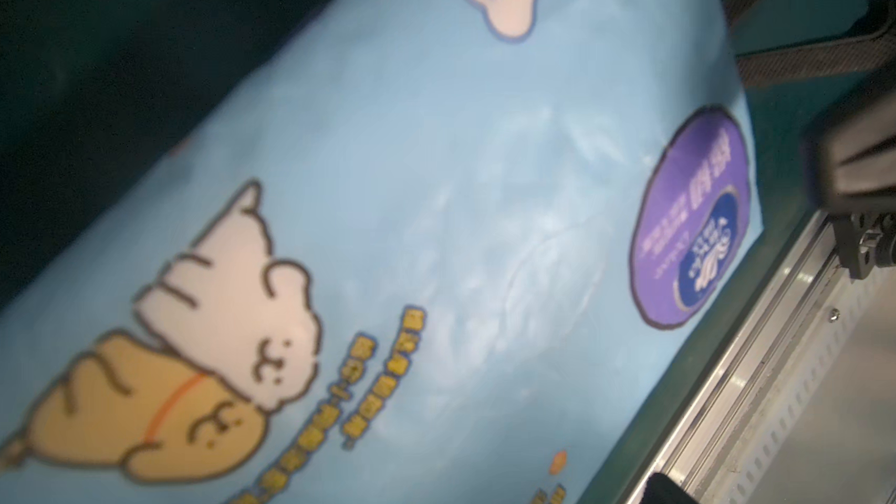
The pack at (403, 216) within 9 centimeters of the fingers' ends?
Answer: Yep
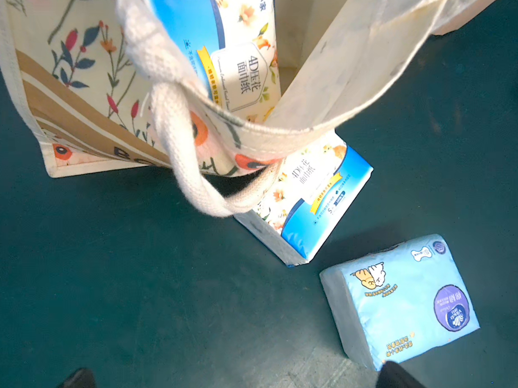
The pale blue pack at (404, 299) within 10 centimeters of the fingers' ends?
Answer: Nope
